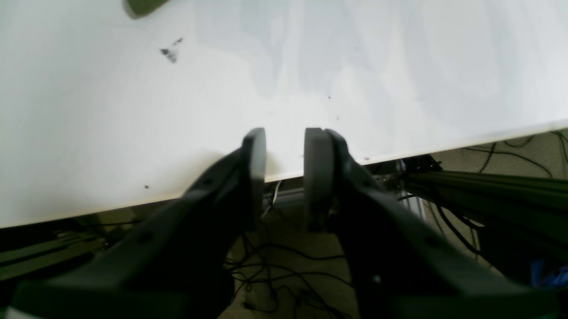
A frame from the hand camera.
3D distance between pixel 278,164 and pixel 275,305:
95 centimeters.
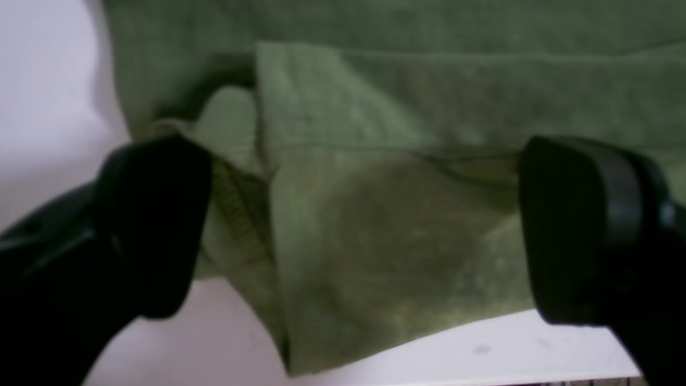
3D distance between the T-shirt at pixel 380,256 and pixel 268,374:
7 centimeters.
